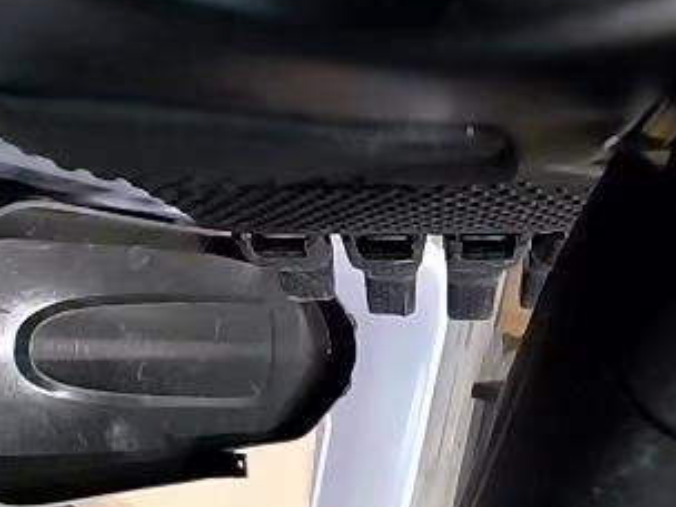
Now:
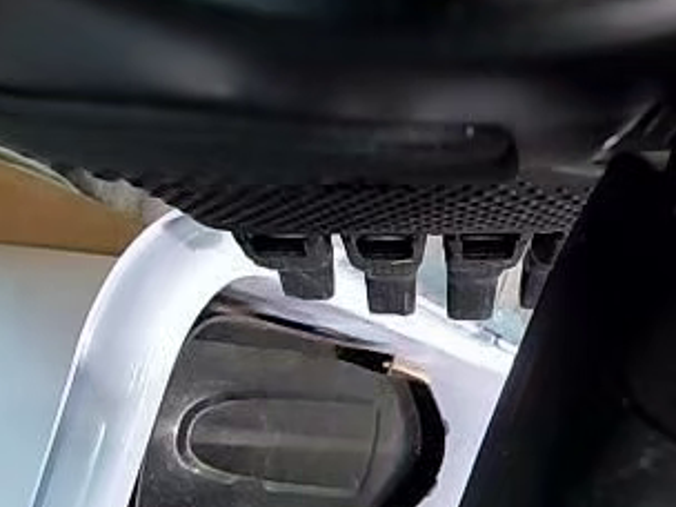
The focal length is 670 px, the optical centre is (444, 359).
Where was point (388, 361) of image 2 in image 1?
hidden
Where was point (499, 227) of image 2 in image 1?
on the gripper
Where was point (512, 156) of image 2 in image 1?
on the gripper
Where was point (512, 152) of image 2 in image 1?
on the gripper
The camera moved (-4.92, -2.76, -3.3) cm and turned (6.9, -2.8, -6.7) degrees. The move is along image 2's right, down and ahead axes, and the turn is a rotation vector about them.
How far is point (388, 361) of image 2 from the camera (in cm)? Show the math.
Match in image 1: hidden, so can't triangulate
Depth by eye ~ 45.3 cm
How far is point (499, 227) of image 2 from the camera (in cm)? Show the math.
Match in image 1: it moves with the camera, so can't triangulate
Depth by eye ~ 10.3 cm
